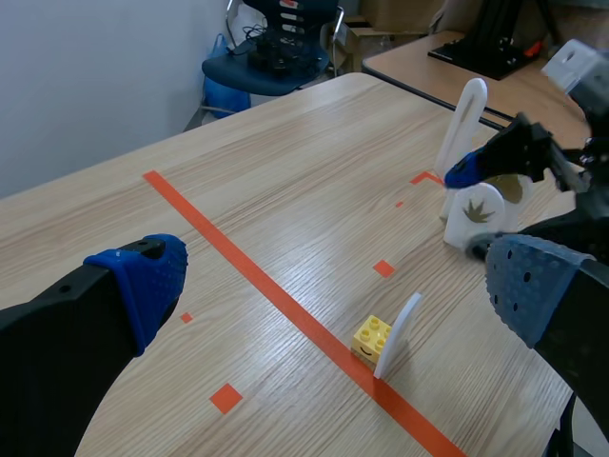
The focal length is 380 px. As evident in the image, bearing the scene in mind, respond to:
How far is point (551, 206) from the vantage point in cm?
53.0

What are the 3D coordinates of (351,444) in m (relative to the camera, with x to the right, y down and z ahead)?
(0.034, 0.165, 0.295)

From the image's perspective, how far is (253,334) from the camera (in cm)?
35.7

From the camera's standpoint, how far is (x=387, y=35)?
206.6 cm

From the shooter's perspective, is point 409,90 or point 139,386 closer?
point 139,386

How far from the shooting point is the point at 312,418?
0.306 meters

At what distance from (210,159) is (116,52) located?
100.8 cm

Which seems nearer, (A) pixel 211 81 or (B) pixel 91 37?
(B) pixel 91 37

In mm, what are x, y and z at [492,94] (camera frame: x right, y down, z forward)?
(385, -296, 777)

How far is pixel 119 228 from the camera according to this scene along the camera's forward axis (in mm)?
442

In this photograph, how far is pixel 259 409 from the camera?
308 millimetres

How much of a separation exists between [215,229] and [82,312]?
38.4 centimetres

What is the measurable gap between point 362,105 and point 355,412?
564 mm

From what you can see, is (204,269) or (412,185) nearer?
(204,269)

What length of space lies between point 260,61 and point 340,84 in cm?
89.4

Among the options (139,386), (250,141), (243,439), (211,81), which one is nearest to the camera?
(243,439)

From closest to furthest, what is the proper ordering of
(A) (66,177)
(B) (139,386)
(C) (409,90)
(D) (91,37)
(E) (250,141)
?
(B) (139,386), (A) (66,177), (E) (250,141), (C) (409,90), (D) (91,37)

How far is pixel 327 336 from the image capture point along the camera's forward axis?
1.182ft

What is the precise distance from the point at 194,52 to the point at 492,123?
1.407 metres

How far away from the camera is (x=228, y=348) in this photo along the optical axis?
0.345 metres

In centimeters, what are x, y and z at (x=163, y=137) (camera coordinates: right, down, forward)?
(-63.0, -42.8, 161.7)

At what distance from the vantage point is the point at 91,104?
1225mm

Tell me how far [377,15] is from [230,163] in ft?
6.327
